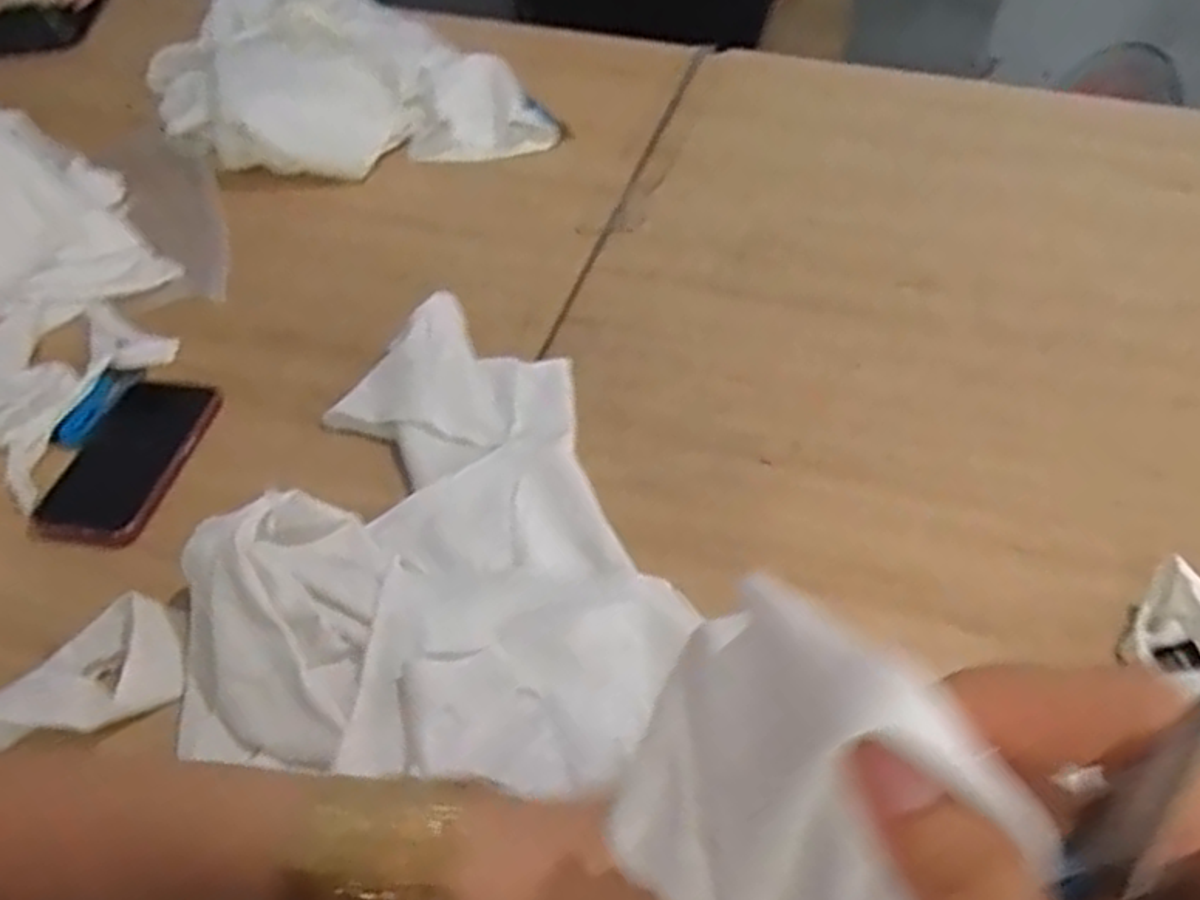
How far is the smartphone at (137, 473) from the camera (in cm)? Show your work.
Edges: (189, 384), (70, 543)
Actual size across the line of sight ≈ 15.0 cm
Size in pixels = sqrt((189 - 70)^2 + (543 - 384)^2) = 199 px
Focal length ≈ 980 px
Distance from the camera = focal length * actual size / size in pixels = 980 * 15.0 / 199 = 73.9 cm
